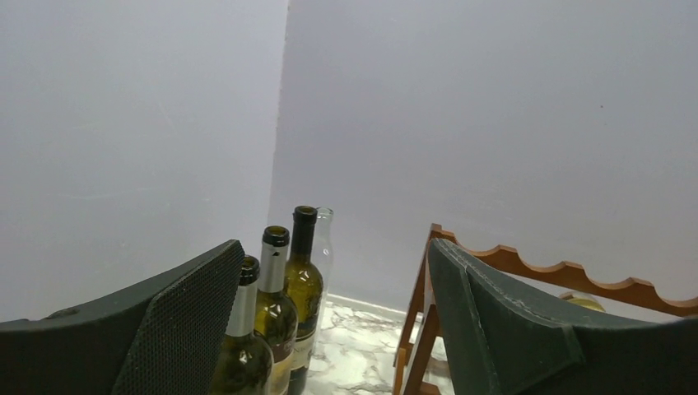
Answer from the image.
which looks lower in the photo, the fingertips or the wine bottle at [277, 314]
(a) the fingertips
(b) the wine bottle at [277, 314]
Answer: b
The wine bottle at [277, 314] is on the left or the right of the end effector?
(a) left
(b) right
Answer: a
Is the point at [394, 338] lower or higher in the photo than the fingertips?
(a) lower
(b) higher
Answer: a
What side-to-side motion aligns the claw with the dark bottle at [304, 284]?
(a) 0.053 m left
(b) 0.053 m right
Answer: a
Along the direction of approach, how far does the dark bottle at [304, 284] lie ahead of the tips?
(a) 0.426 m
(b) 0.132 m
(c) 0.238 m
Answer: b
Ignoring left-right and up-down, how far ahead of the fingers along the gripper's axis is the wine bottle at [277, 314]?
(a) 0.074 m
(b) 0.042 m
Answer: a
